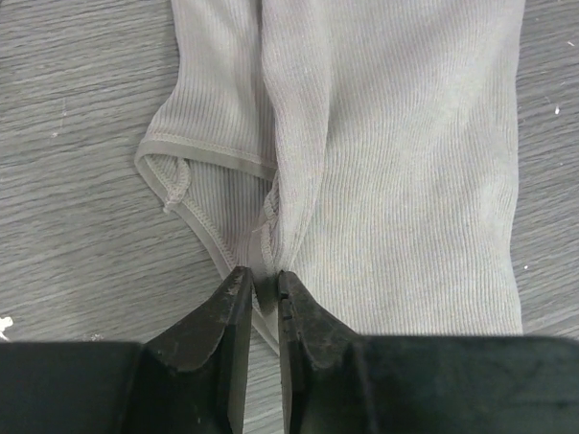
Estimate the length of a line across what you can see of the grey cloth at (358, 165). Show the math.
Actual span ≈ 16.6 cm
Endpoints: (137, 165), (516, 166)
Apparent span = √((516 - 137)² + (166 - 165)²) = 379 px
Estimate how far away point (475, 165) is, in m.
0.180
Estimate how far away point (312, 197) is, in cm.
16.0
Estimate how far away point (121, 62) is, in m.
0.168
